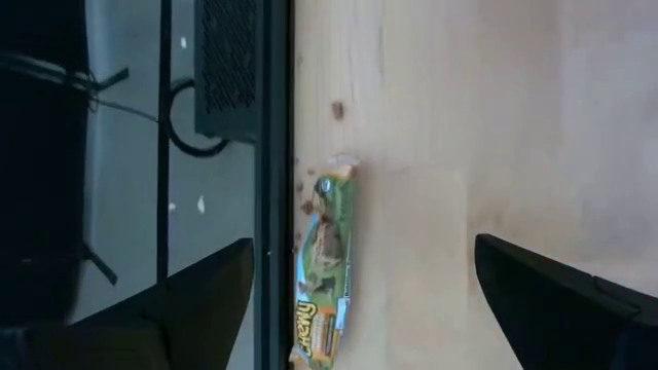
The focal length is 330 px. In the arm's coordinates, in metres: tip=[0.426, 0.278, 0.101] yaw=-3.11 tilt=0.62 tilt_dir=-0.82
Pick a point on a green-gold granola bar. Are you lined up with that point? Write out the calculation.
Green-gold granola bar: pixel (324, 269)
Where the gripper would land if lowered straight down: (418, 236)
Gap right in the picture ~ -0.049 m
Gap up in the picture ~ -0.019 m
Picture right, in the arm's axes = (cos(yaw), sin(yaw)) = (cos(-3.11), sin(-3.11)) = (-1.000, -0.032)
Picture up, in the arm's axes = (-sin(yaw), cos(yaw)) = (0.032, -1.000)
Move = gap right * picture right + gap up * picture up = -0.049 * (-1.000, -0.032) + (-0.019) * (0.032, -1.000) = (0.048, 0.021) m
Goal = tip + move = (0.426, 0.278) + (0.048, 0.021) = (0.474, 0.299) m
Length of the move = sqrt(0.048**2 + 0.021**2) = 0.052 m
Lined up (within 0.02 m)? 0.052 >= 0.02, so no
